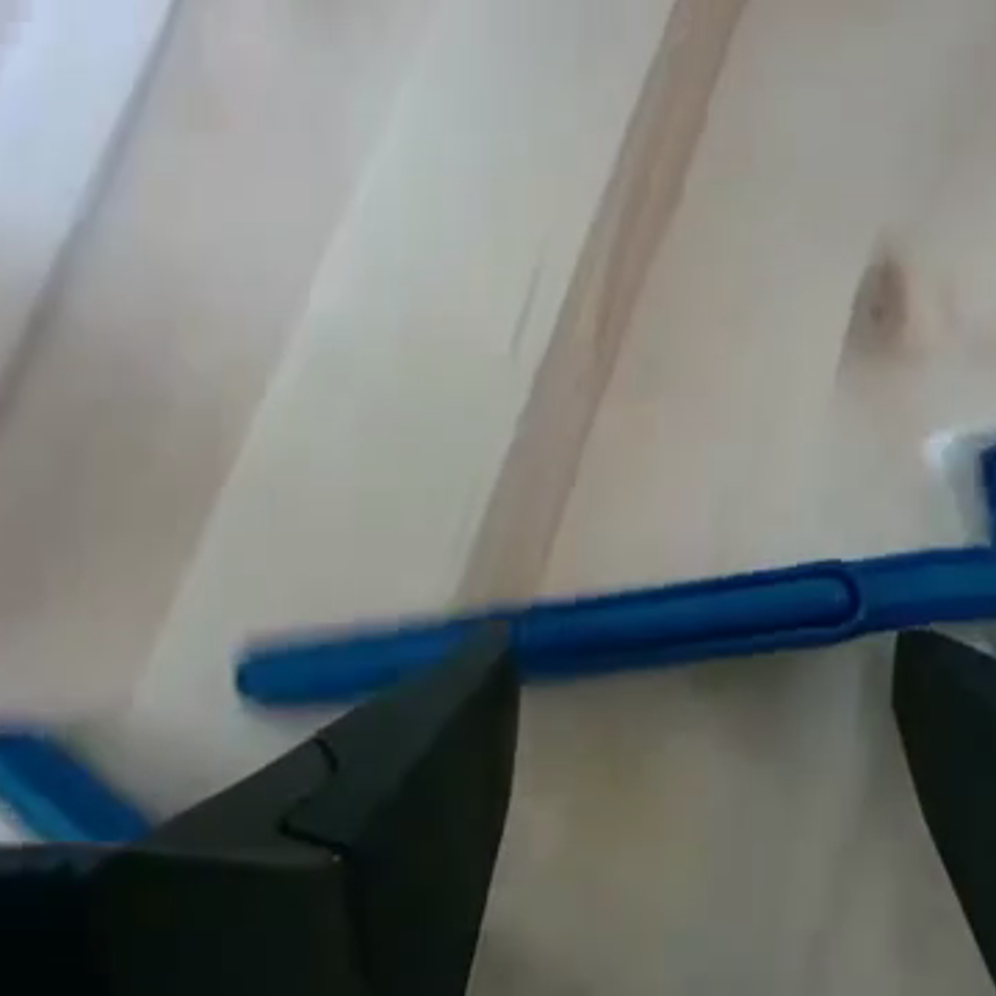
Question: Using the camera on my hand, how far up or down is the blue razor located at (701, 610) from where I point?
Answer: 5 mm up relative to the gripper axis.

Question: Forward distance along the tool axis, fingertips to the blue razor located at (701, 610)?
Answer: Still 5 mm.

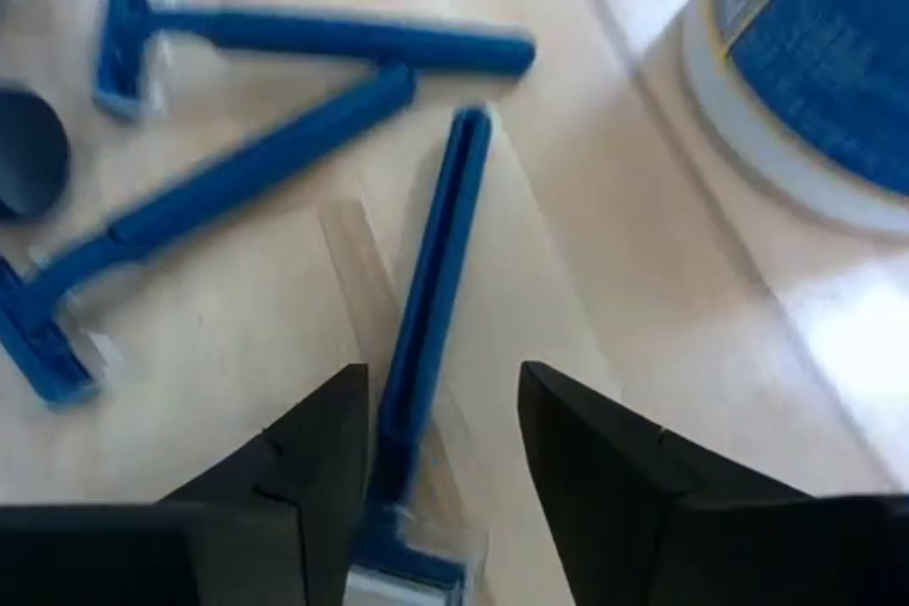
Question: Using the camera on my hand, how far up or down is the blue razor located at (431, 320) from where I point?
Answer: 8 mm up relative to the gripper axis.

Question: Forward distance along the tool axis, fingertips to the blue razor located at (431, 320)?
Answer: Still 17 mm.

